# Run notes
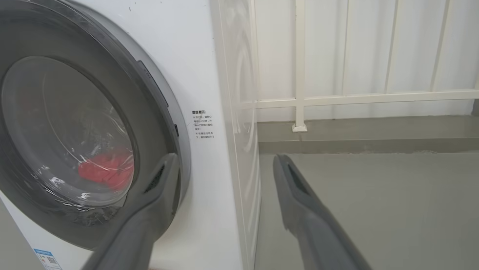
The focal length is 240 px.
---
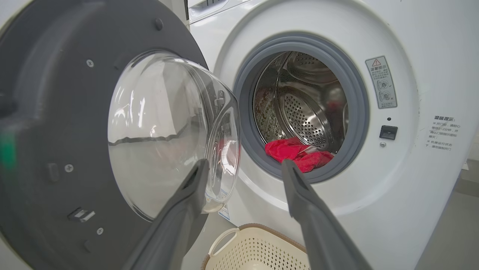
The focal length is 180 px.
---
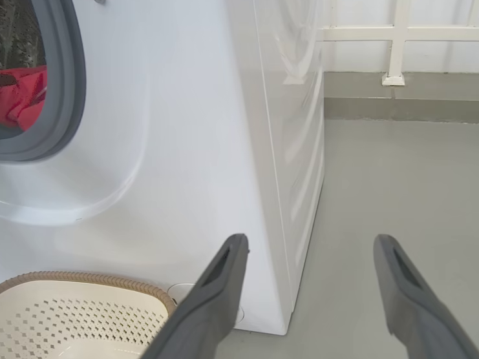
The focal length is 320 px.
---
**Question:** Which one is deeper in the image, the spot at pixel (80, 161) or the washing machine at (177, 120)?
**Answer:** The spot at pixel (80, 161)

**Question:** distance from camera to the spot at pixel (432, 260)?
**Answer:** Approximately 522 mm

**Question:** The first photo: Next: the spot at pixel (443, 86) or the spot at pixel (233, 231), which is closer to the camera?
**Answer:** The spot at pixel (233, 231)

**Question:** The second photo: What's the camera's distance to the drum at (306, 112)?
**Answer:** Approximately 764 mm

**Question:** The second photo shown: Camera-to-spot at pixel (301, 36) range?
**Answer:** Approximately 340 mm

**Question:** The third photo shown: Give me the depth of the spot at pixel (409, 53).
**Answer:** Approximately 1083 mm

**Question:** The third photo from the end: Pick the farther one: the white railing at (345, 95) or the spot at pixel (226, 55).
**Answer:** The white railing at (345, 95)

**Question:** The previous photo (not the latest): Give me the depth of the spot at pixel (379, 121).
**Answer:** Approximately 298 mm

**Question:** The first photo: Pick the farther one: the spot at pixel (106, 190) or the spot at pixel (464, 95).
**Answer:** The spot at pixel (464, 95)

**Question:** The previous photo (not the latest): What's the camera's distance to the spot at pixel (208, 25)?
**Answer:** Approximately 469 mm

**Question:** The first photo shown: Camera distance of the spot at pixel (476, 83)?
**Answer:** Approximately 1195 mm

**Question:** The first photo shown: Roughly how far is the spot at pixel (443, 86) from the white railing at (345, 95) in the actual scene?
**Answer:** Approximately 480 mm

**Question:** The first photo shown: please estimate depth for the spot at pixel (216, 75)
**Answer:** Approximately 333 mm

